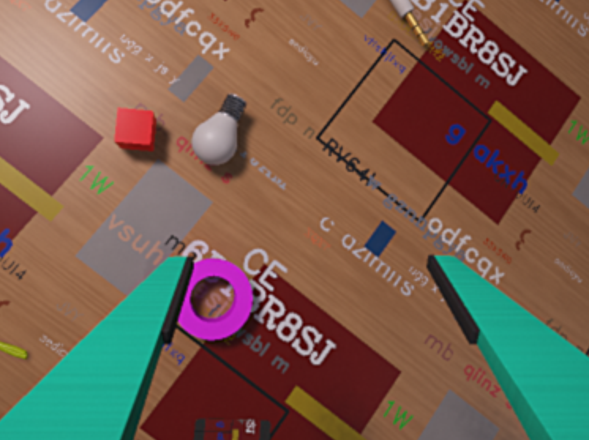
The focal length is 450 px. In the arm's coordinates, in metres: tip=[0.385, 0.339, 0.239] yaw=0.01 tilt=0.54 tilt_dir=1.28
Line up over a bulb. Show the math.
Bulb: at (220, 133)
Spot straight below the gripper: (245, 249)
Error right in the image ≈ -0.020 m
Error up in the image ≈ 0.080 m
Image right, in the arm's axes = (cos(yaw), sin(yaw)) = (cos(0.01), sin(0.01)) = (1.000, 0.010)
Image up, in the arm's axes = (-sin(yaw), cos(yaw)) = (-0.010, 1.000)
Move = error right × image right + error up × image up = -0.020 × (1.000, 0.010) + 0.080 × (-0.010, 1.000) = (-0.021, 0.080) m
Target = tip + move = (0.385, 0.339) + (-0.021, 0.080) = (0.364, 0.419) m
Length of the move = √((-0.021)² + 0.080²) = 0.083 m
Already lined up (within 0.02 m)? 0.083 ≥ 0.02, so no
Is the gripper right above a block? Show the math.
Block: at (135, 130)
Spot straight below the gripper: (245, 249)
Error right in the image ≈ -0.078 m
Error up in the image ≈ 0.082 m
Image right, in the arm's axes = (cos(yaw), sin(yaw)) = (cos(0.01), sin(0.01)) = (1.000, 0.010)
Image up, in the arm's axes = (-sin(yaw), cos(yaw)) = (-0.010, 1.000)
Move = error right × image right + error up × image up = -0.078 × (1.000, 0.010) + 0.082 × (-0.010, 1.000) = (-0.079, 0.081) m
Target = tip + move = (0.385, 0.339) + (-0.079, 0.081) = (0.306, 0.420) m
Length of the move = √((-0.079)² + 0.081²) = 0.113 m
Lined up (within 0.02 m)? 0.113 ≥ 0.02, so no
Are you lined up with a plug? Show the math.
Plug: at (403, 7)
Spot straight below the gripper: (245, 249)
Error right in the image ≈ 0.128 m
Error up in the image ≈ 0.194 m
Image right, in the arm's axes = (cos(yaw), sin(yaw)) = (cos(0.01), sin(0.01)) = (1.000, 0.010)
Image up, in the arm's axes = (-sin(yaw), cos(yaw)) = (-0.010, 1.000)
Move = error right × image right + error up × image up = 0.128 × (1.000, 0.010) + 0.194 × (-0.010, 1.000) = (0.126, 0.195) m
Target = tip + move = (0.385, 0.339) + (0.126, 0.195) = (0.511, 0.534) m
Length of the move = √(0.126² + 0.195²) = 0.232 m
Lined up (within 0.02 m)? 0.232 ≥ 0.02, so no
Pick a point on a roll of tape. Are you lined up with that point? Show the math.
Roll of tape: at (232, 317)
Spot straight below the gripper: (245, 249)
Error right in the image ≈ -0.010 m
Error up in the image ≈ -0.047 m
Image right, in the arm's axes = (cos(yaw), sin(yaw)) = (cos(0.01), sin(0.01)) = (1.000, 0.010)
Image up, in the arm's axes = (-sin(yaw), cos(yaw)) = (-0.010, 1.000)
Move = error right × image right + error up × image up = -0.010 × (1.000, 0.010) + (-0.047) × (-0.010, 1.000) = (-0.010, -0.047) m
Target = tip + move = (0.385, 0.339) + (-0.010, -0.047) = (0.375, 0.292) m
Length of the move = √((-0.010)² + (-0.047)²) = 0.048 m
Lined up (within 0.02 m)? 0.048 ≥ 0.02, so no
